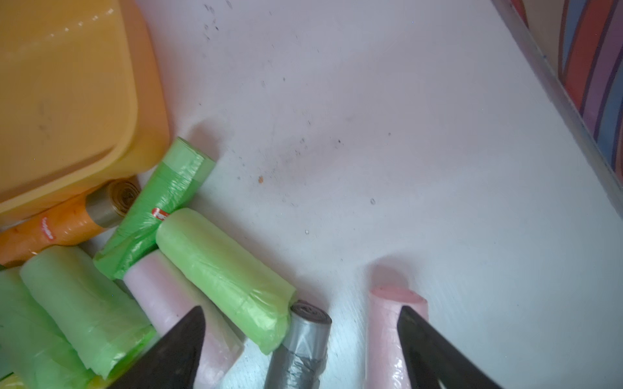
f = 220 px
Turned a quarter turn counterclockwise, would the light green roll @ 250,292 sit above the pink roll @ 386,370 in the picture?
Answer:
no
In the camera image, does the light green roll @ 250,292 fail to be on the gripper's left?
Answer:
no
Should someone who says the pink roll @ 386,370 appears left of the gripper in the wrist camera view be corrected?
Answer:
yes
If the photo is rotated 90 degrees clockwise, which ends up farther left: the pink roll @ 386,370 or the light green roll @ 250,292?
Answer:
the pink roll
